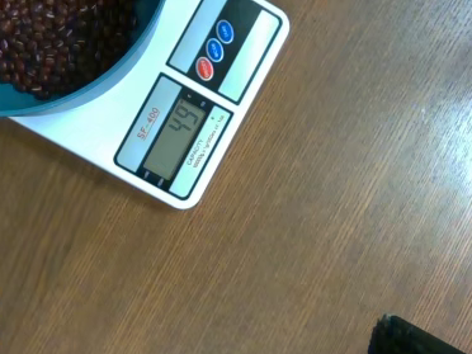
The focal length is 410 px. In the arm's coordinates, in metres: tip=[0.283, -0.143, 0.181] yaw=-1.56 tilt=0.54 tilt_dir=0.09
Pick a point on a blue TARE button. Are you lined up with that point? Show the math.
Blue TARE button: pixel (223, 27)
Where the gripper would land: (198, 260)
Offset right in the picture ≈ 0.018 m
Offset up in the picture ≈ 0.157 m
Picture right, in the arm's axes = (cos(yaw), sin(yaw)) = (cos(-1.56), sin(-1.56)) = (0.011, -1.000)
Picture up, in the arm's axes = (-sin(yaw), cos(yaw)) = (1.000, 0.011)
Move = offset right × picture right + offset up × picture up = 0.018 × (0.011, -1.000) + 0.157 × (1.000, 0.011) = (0.157, -0.016) m
New position = tip + move = (0.283, -0.143) + (0.157, -0.016) = (0.440, -0.159) m
Length of the move = √(0.157² + (-0.016)²) = 0.158 m
Lined up (within 0.02 m)? 0.158 ≥ 0.02, so no
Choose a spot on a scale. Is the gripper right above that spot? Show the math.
Scale: pixel (152, 131)
Where the gripper would land: (198, 260)
Offset right in the picture ≈ -0.029 m
Offset up in the picture ≈ 0.086 m
Picture right, in the arm's axes = (cos(yaw), sin(yaw)) = (cos(-1.56), sin(-1.56)) = (0.011, -1.000)
Picture up, in the arm's axes = (-sin(yaw), cos(yaw)) = (1.000, 0.011)
Move = offset right × picture right + offset up × picture up = -0.029 × (0.011, -1.000) + 0.086 × (1.000, 0.011) = (0.086, 0.030) m
New position = tip + move = (0.283, -0.143) + (0.086, 0.030) = (0.369, -0.113) m
Length of the move = √(0.086² + 0.030²) = 0.091 m
Lined up (within 0.02 m)? 0.091 ≥ 0.02, so no
